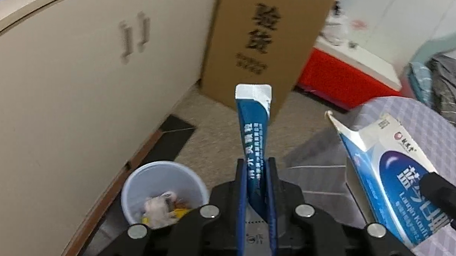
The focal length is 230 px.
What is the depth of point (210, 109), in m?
1.205
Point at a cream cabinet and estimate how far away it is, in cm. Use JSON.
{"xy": [63, 82], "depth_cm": 35.5}
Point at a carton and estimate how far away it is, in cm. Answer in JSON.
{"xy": [387, 176], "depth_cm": 17.9}
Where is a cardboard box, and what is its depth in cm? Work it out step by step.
Location: (274, 25)
Endpoints: (215, 8), (311, 52)
Span in pixels = √((311 − 215)² + (52 − 8)²) = 106 px
Actual span ≈ 44.8 cm
Depth = focal length × actual span ÷ span in pixels = 230 × 44.8 ÷ 106 = 97.2 cm
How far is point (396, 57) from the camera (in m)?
1.452
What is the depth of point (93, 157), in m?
0.556
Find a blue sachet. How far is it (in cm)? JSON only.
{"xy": [253, 127], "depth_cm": 13.1}
